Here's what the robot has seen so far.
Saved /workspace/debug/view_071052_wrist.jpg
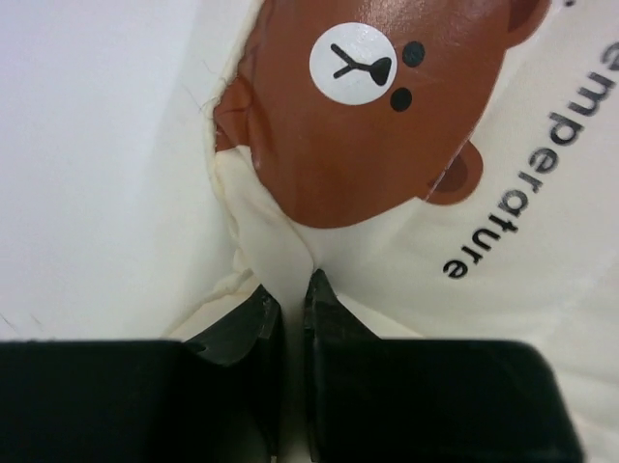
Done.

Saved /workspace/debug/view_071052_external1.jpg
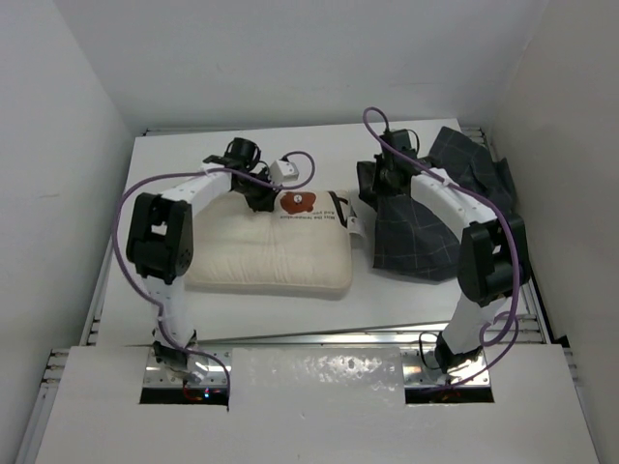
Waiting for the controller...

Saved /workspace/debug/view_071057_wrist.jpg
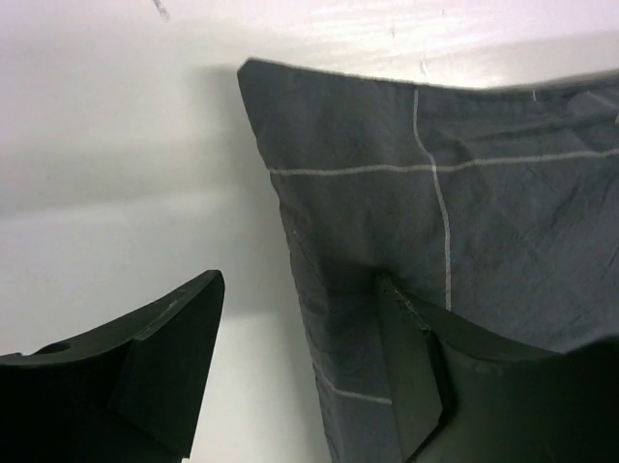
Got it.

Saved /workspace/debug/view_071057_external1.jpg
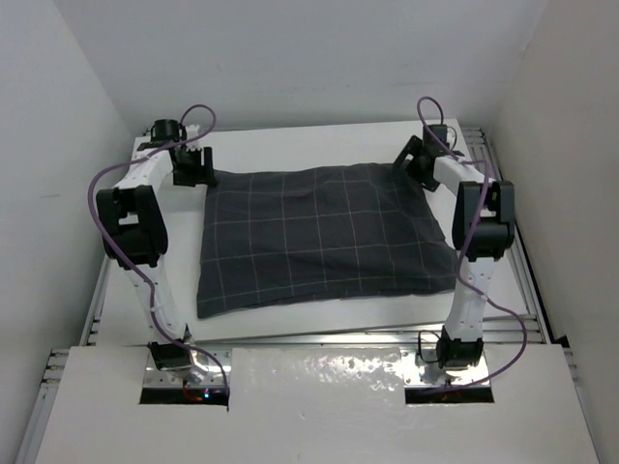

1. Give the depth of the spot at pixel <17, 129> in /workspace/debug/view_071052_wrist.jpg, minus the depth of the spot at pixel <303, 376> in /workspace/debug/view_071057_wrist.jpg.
-5.9 cm
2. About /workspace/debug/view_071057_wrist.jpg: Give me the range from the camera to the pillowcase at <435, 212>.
Approx. 15.7 cm
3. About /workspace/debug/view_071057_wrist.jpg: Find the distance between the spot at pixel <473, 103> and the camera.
Approx. 17.6 cm
